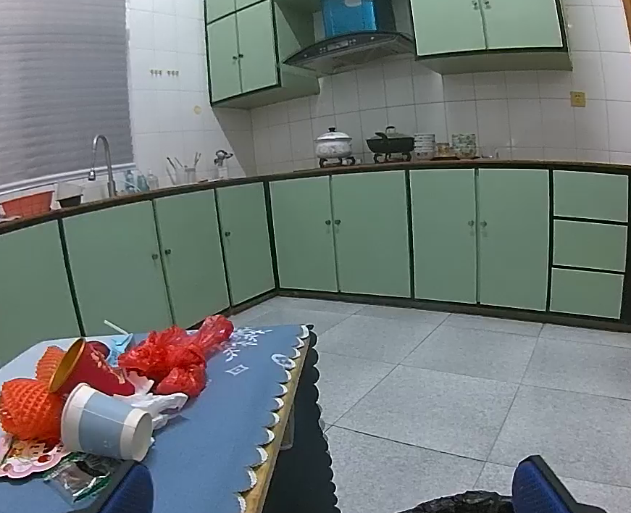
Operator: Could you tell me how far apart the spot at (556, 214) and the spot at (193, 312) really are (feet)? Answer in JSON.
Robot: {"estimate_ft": 6.3}
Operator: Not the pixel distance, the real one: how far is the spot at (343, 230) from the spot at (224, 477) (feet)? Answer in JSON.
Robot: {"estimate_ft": 7.4}
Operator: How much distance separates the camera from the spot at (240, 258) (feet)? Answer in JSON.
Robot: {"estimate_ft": 8.7}
